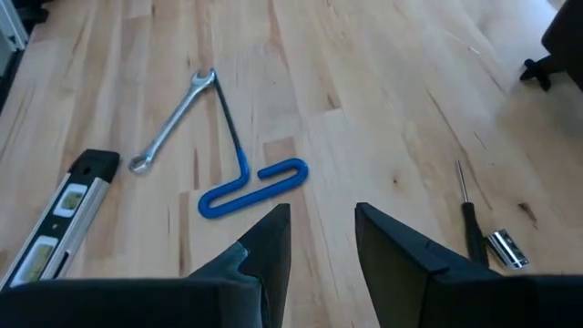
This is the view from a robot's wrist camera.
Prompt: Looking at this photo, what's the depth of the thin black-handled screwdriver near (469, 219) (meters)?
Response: 0.235 m

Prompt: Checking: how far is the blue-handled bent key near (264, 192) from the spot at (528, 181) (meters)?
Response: 0.224 m

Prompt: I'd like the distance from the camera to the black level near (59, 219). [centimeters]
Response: 26.9 cm

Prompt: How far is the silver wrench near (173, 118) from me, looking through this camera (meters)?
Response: 0.318 m

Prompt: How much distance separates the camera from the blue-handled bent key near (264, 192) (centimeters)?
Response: 26.4 cm

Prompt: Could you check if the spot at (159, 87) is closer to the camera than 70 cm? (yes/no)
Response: yes

